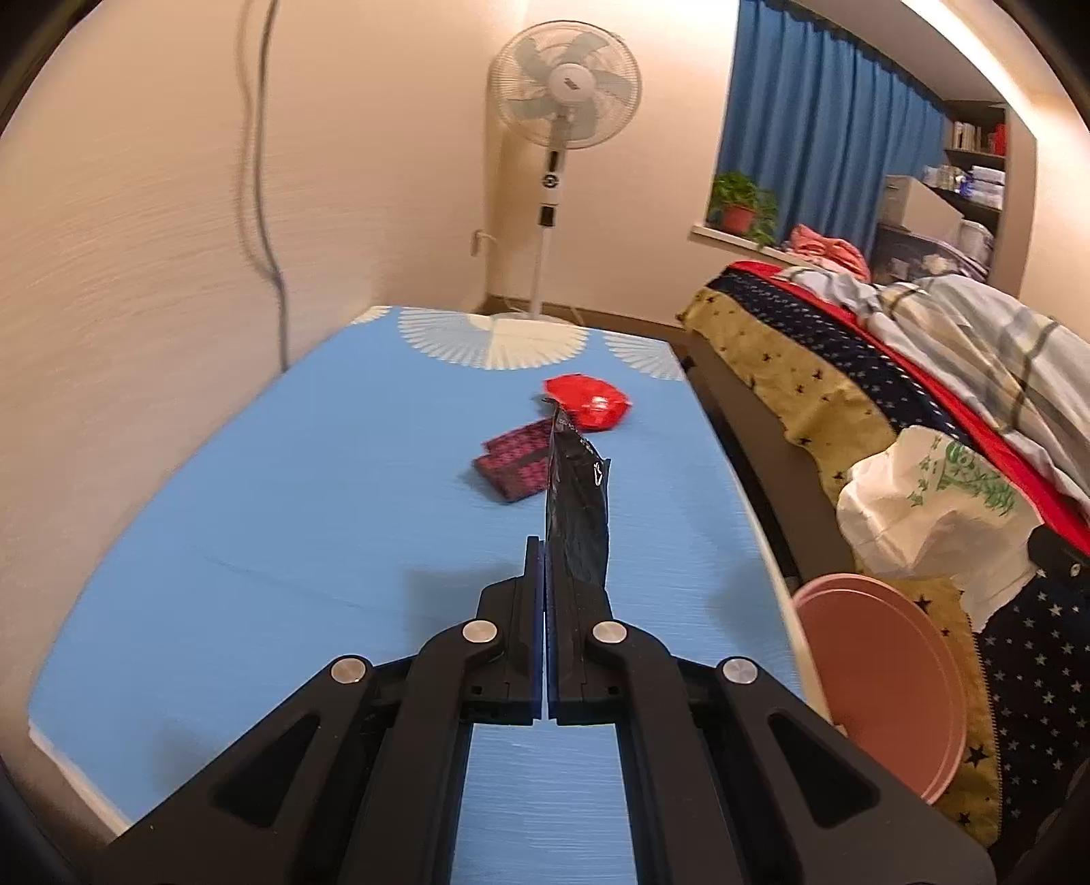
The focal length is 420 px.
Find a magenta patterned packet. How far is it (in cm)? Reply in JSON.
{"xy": [515, 467], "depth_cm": 30.2}
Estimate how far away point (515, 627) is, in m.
0.081
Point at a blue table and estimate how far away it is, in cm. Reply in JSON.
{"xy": [273, 532], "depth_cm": 23.6}
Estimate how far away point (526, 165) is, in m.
1.276
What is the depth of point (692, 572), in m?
0.261
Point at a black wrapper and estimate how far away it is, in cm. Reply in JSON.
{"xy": [578, 508], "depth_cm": 14.0}
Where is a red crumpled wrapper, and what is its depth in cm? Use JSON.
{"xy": [590, 402], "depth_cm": 39.9}
